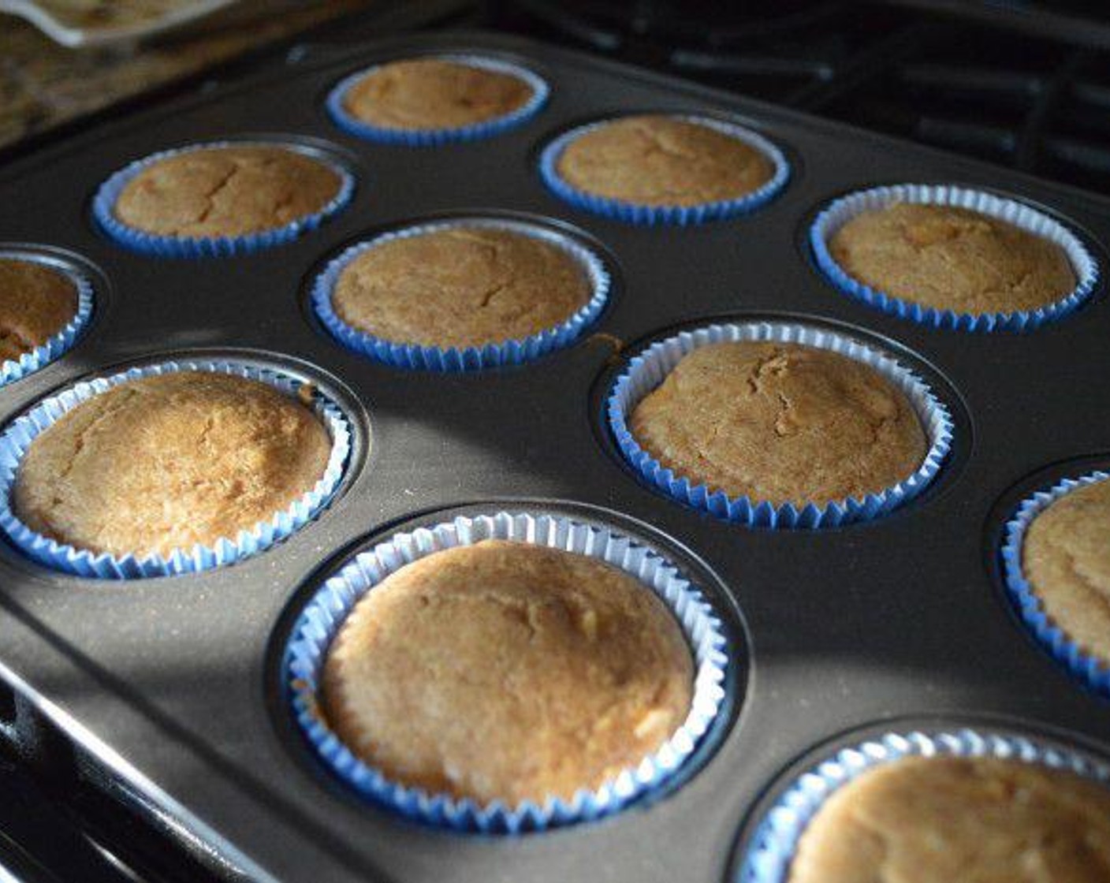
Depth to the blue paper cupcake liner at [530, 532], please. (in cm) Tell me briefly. 31.8 cm.
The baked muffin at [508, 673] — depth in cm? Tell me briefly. Around 28.8 cm.
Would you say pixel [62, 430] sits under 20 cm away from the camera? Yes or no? No
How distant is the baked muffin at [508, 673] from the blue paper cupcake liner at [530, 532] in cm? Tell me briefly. approx 3.6 cm
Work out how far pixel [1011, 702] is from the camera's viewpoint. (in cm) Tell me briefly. I'd say 28.3 cm.
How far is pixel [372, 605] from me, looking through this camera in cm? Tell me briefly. Approximately 30.4 cm.
